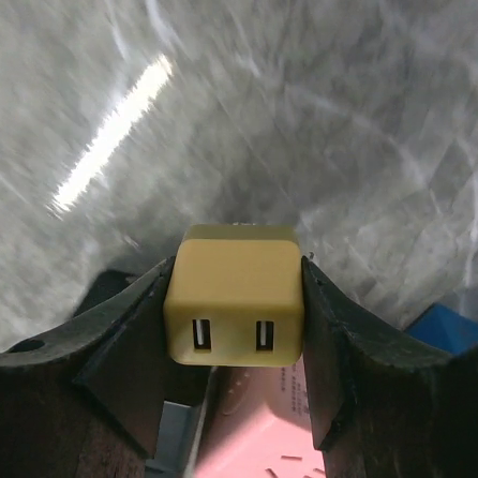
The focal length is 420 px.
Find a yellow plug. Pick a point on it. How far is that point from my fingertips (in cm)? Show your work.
Where the fingertips would meet: pixel (237, 271), depth ≈ 14.9 cm
Yellow plug: pixel (234, 296), depth ≈ 11.1 cm
Ahead = object depth − fingertip depth = 11.1 − 14.9 = -3.8 cm
Right of the fingertips ≈ 0.1 cm
Down from the fingertips ≈ 0.2 cm
Straight-line distance = √(ahead² + right² + down²) = √((-3.8)² + 0.1² + 0.2²) = 3.8 cm
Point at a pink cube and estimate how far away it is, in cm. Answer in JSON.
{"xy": [260, 435], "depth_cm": 14.9}
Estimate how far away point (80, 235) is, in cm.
18.5
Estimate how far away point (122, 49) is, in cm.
14.5
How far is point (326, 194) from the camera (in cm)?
16.6
